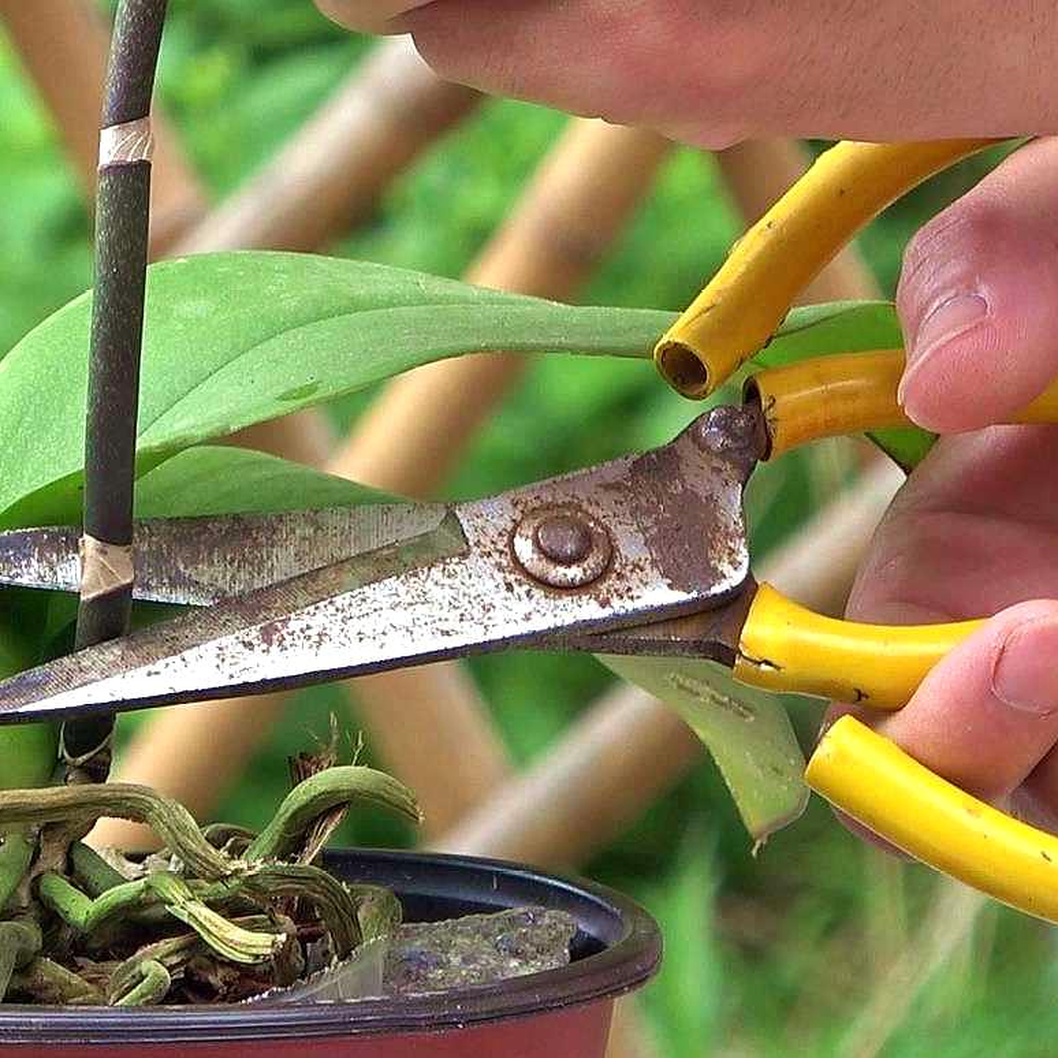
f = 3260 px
How much is the distance from the rusty metal blade at x=432, y=589 to the black pot rim at x=230, y=1024? No need to be exact. Tell me briefly.
About 9 centimetres apart.
Which is farther from the spot the photo was taken from, the black pot rim or the rusty metal blade at x=432, y=589? Answer in a sentence.
The rusty metal blade is the farther one.
